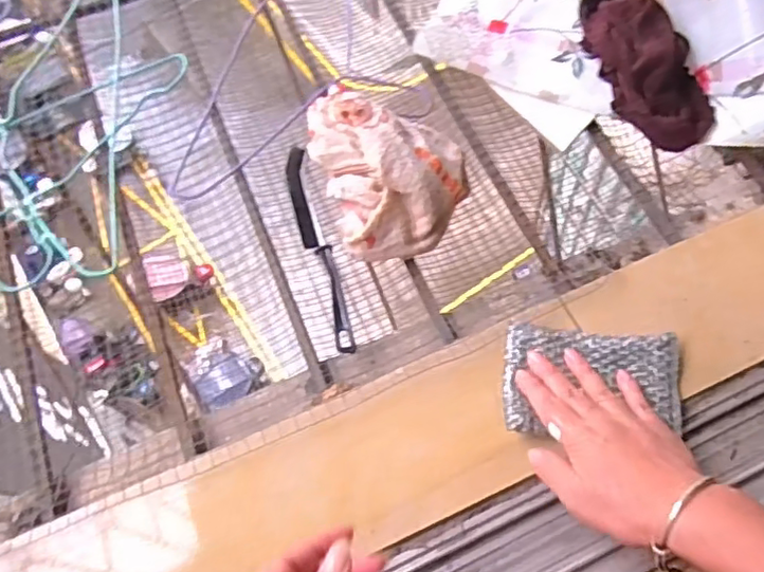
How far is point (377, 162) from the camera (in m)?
0.53
